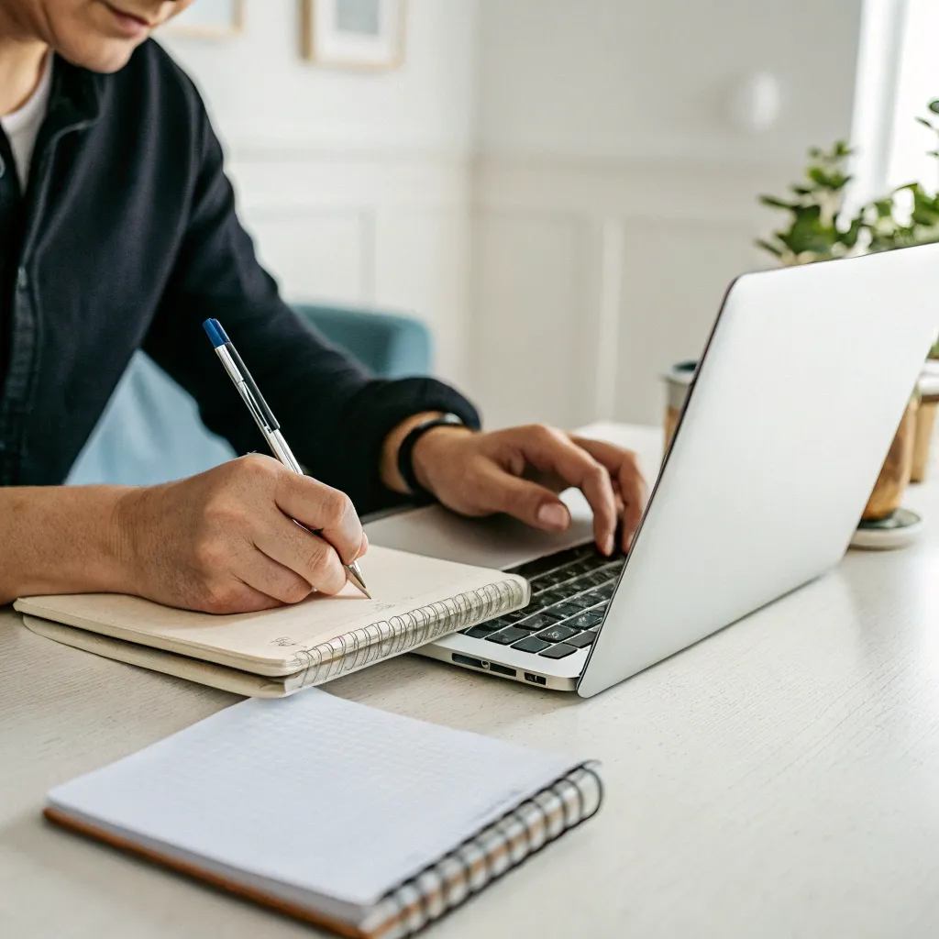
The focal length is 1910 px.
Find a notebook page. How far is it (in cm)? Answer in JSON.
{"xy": [315, 790], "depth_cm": 66.8}
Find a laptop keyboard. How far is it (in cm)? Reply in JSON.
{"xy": [557, 604], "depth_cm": 84.2}
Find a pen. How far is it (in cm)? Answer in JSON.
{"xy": [264, 417], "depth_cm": 85.5}
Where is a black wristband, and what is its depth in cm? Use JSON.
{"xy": [409, 451], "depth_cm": 101.9}
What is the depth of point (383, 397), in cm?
105.0
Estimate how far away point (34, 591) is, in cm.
82.6
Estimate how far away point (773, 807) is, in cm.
68.8
